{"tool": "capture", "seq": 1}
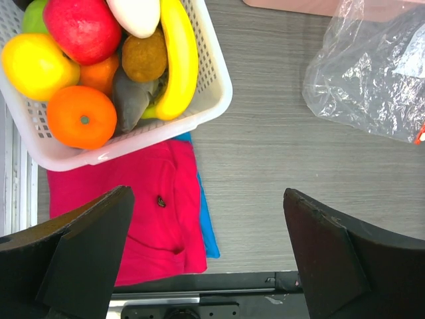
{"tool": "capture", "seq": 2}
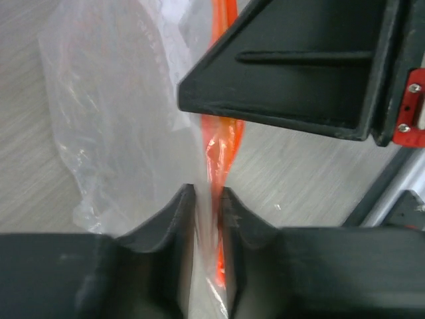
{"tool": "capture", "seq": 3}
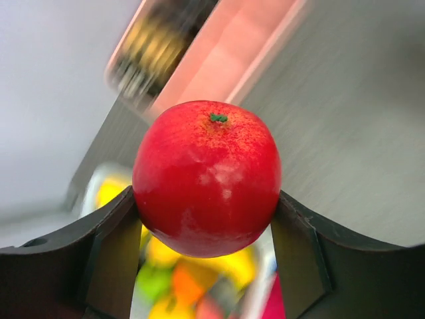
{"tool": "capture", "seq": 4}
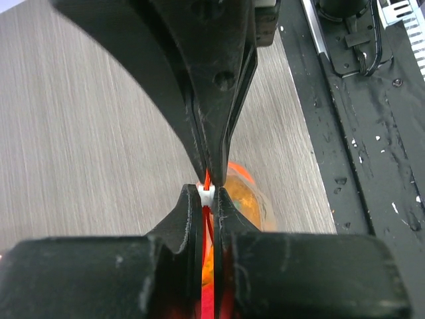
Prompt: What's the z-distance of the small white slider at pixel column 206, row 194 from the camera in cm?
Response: I'd say 13.7cm.

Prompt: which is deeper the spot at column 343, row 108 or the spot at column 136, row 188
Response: The spot at column 136, row 188 is the more distant one.

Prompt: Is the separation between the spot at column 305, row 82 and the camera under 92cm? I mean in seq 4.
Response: yes

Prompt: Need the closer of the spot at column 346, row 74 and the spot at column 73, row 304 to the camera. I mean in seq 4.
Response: The spot at column 73, row 304 is closer.

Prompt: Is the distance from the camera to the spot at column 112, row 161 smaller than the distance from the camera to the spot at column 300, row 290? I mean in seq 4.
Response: no

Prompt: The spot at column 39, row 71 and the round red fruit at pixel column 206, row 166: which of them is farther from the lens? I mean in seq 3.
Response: I'd go with the spot at column 39, row 71.

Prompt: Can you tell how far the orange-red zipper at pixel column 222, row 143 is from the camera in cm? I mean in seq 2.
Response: About 13.5cm.

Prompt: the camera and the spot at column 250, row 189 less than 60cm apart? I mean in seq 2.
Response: yes

